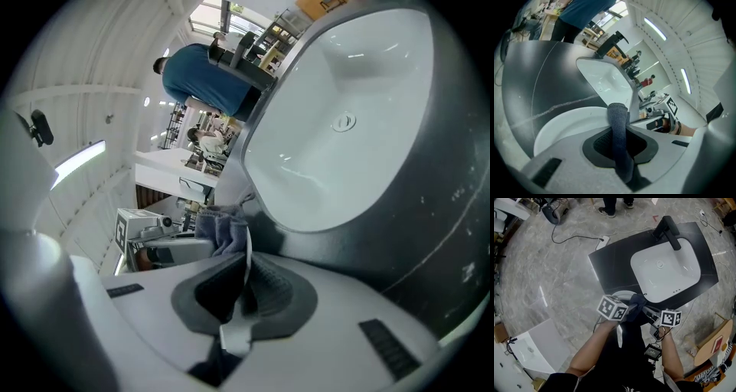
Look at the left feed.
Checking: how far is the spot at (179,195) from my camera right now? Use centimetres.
It's about 321.7 cm away.
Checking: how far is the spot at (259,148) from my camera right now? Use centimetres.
It's about 27.6 cm away.
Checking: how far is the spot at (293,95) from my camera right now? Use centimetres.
It's about 22.3 cm away.
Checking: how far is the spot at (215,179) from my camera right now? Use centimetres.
It's about 306.3 cm away.
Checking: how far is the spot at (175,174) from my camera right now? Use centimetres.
It's about 264.2 cm away.
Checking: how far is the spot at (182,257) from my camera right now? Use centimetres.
It's about 11.7 cm away.
